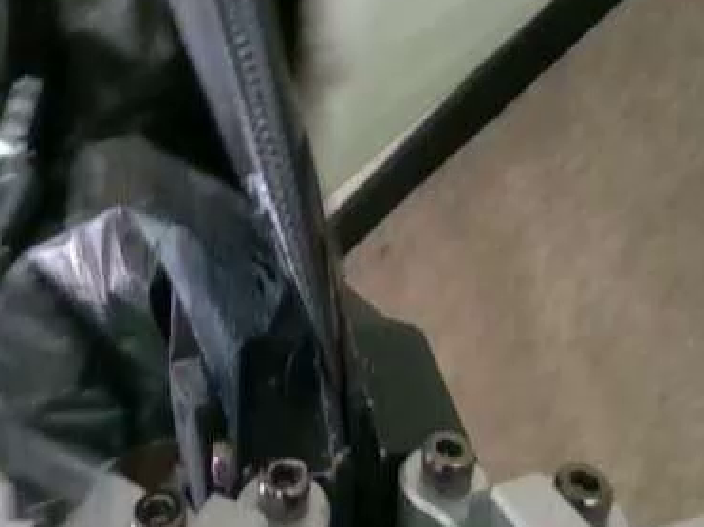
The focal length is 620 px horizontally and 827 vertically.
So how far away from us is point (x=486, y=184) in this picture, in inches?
26 inches
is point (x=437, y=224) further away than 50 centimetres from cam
Yes
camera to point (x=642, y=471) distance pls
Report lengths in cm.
48 centimetres
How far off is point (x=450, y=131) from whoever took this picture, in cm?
68 centimetres
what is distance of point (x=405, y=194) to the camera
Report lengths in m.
0.73 metres
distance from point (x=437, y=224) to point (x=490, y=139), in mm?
84 millimetres
